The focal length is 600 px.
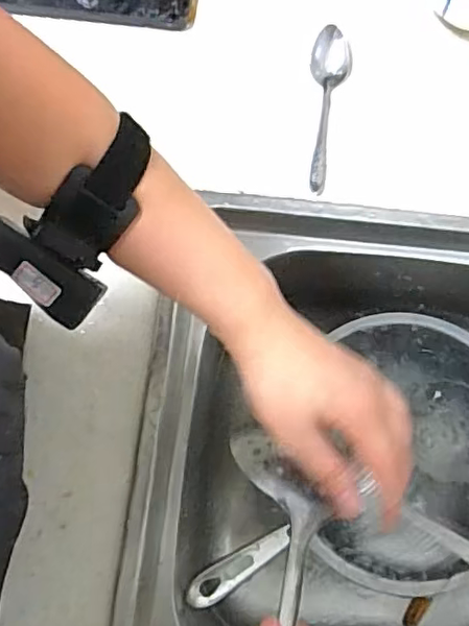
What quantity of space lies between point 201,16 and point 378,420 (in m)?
0.56

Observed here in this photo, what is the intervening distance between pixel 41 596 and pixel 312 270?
335mm

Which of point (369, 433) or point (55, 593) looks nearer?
point (369, 433)

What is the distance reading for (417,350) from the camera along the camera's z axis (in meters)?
0.58

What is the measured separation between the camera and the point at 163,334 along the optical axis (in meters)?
0.46

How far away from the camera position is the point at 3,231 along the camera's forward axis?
0.31m

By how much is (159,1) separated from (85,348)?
324 mm

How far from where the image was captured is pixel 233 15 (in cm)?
67.8

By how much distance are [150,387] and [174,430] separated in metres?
0.05

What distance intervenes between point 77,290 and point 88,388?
0.570ft

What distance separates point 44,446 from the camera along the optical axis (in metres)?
0.46

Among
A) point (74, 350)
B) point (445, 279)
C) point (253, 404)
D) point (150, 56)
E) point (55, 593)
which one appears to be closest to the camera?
point (253, 404)

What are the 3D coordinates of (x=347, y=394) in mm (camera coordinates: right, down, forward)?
(61, 44, 322)

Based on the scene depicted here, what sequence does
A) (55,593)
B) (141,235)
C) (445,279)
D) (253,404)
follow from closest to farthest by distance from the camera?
1. (141,235)
2. (253,404)
3. (55,593)
4. (445,279)

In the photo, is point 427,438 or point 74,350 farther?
point 427,438

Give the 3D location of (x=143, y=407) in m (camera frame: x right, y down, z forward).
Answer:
(-0.068, 0.071, 0.466)

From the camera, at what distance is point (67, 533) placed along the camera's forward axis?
446 millimetres

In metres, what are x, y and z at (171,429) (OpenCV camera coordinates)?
(-0.049, 0.092, 0.489)

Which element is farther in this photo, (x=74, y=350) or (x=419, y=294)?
(x=419, y=294)

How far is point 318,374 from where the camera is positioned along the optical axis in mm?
322

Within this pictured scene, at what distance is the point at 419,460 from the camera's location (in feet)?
1.79

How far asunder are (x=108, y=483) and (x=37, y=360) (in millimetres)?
109

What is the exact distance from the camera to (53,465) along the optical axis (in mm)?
458
